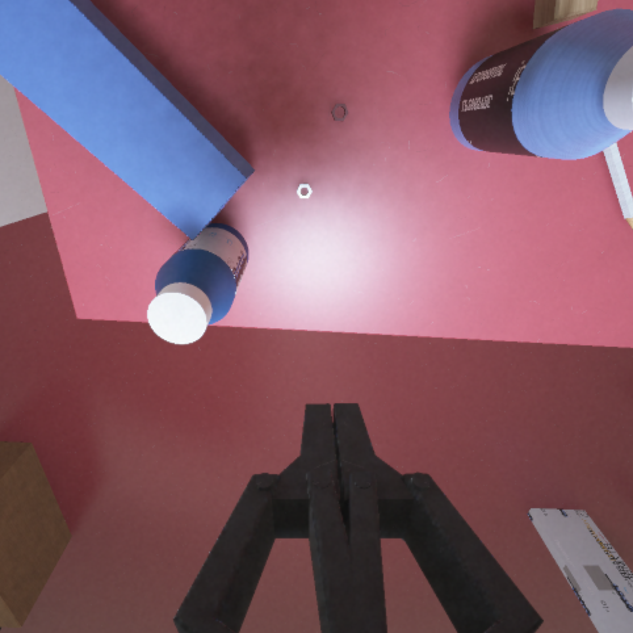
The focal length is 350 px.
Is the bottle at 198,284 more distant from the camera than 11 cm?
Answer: Yes.
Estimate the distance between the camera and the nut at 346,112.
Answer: 23.1 cm.
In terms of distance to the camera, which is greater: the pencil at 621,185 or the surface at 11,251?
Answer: The surface at 11,251.
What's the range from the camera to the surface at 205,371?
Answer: 120.6 cm.
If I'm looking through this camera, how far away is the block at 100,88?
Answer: 17.9 cm.
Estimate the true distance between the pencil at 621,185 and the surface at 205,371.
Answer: 116.1 cm.
